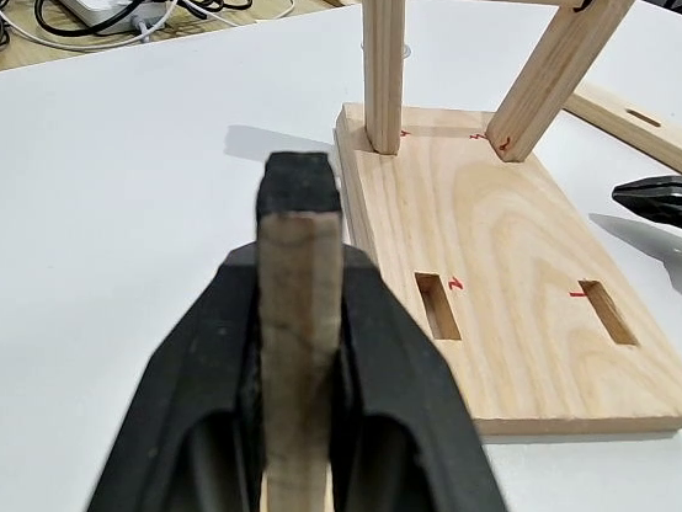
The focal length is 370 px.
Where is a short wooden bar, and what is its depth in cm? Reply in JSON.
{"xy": [299, 353], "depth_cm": 6.1}
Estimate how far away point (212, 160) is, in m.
0.283
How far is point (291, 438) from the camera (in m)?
0.068
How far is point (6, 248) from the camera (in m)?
0.214
